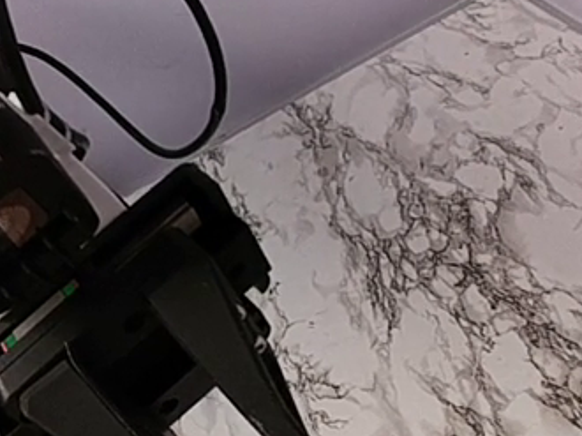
### In this picture, how far from the camera is pixel (186, 9)?
a. 1.069 m b. 0.709 m c. 0.470 m d. 1.613 m
b

### Looking at this photo, what's the depth of pixel (526, 89)?
a. 1.105 m b. 0.661 m
b

### camera to pixel (149, 30) distance pls
a. 1.094 m b. 0.704 m c. 1.702 m d. 2.647 m
b

### Between pixel (524, 308) and pixel (395, 366), what's the distance?
a. 0.124 m b. 0.069 m c. 0.223 m d. 0.038 m
a

### Pixel (499, 256) from pixel (526, 89), distance?
a. 0.232 m b. 0.122 m
a

